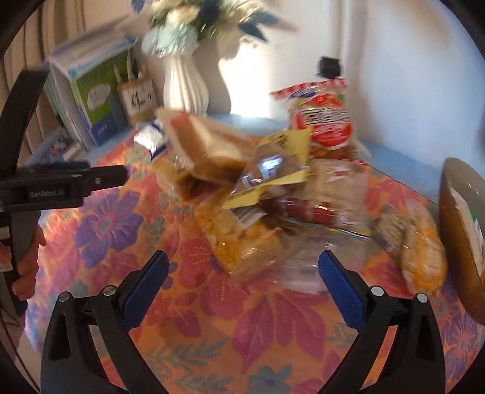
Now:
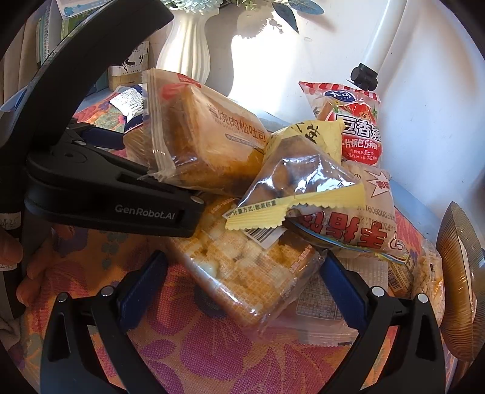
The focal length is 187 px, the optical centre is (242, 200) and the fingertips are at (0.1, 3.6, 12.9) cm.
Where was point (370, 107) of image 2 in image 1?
[334, 93]
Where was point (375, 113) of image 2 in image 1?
[342, 97]
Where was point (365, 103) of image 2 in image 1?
[328, 92]
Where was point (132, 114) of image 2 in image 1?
[155, 146]
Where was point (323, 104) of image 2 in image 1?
[291, 105]
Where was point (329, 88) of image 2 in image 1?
[295, 89]
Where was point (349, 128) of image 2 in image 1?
[314, 119]
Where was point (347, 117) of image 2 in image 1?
[311, 110]
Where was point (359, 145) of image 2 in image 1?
[326, 130]
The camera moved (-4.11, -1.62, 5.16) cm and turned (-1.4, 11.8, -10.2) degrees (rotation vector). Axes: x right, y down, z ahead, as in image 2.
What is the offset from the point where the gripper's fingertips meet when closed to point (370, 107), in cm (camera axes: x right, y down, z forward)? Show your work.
In image 1: (334, 93)
Lens distortion: too large to triangulate
Estimated depth ~ 14.7 cm
Right of the camera ~ 13.6 cm
Down from the camera ~ -9.9 cm
From the fingertips = (right, down, depth) - fingertips = (13.6, -9.9, 14.7) - (0.1, 3.6, 12.9) = (13.5, -13.5, 1.8) cm
Between the fingers? no
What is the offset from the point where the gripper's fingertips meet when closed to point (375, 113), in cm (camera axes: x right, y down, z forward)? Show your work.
In image 1: (342, 97)
Lens distortion: too large to triangulate
Estimated depth ~ 15.3 cm
Right of the camera ~ 14.8 cm
Down from the camera ~ -9.7 cm
From the fingertips = (right, down, depth) - fingertips = (14.8, -9.7, 15.3) - (0.1, 3.6, 12.9) = (14.7, -13.3, 2.4) cm
Between the fingers? no
